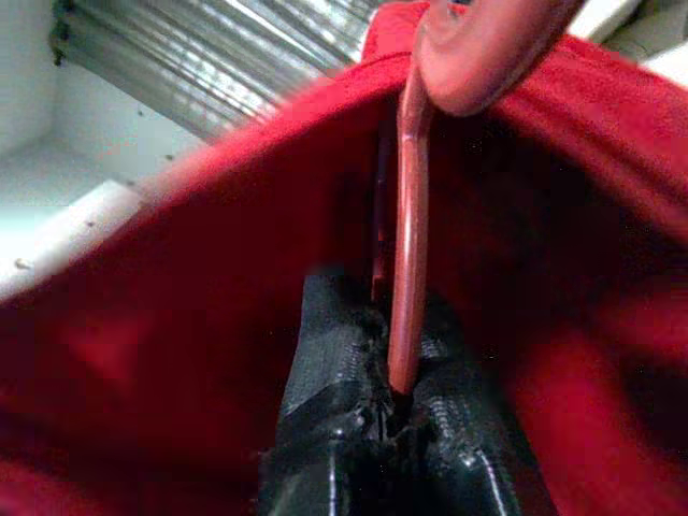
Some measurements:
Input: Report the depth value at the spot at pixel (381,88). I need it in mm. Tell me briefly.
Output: I'd say 72 mm.
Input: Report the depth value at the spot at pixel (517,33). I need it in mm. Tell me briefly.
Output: I'd say 46 mm.
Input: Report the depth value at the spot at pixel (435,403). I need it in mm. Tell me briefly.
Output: I'd say 57 mm.
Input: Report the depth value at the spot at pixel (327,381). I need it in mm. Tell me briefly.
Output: I'd say 58 mm.
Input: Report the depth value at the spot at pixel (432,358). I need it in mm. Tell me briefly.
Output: I'd say 62 mm.
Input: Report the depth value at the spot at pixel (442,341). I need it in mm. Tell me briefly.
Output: I'd say 64 mm.
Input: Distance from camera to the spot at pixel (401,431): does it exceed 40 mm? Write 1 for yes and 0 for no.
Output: 1
